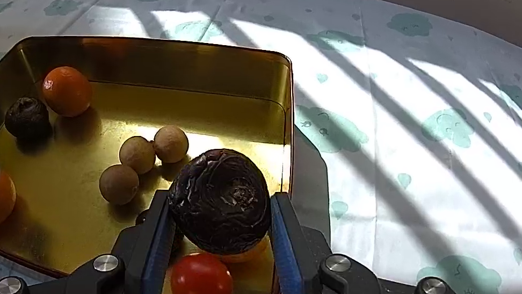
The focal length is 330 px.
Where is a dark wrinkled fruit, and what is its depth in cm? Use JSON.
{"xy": [218, 196], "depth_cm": 10.8}
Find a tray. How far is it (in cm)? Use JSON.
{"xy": [227, 97], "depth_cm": 26.7}
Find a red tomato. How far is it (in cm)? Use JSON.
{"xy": [200, 281], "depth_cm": 14.2}
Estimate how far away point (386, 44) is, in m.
0.33
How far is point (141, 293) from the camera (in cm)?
6.9
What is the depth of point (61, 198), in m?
0.20
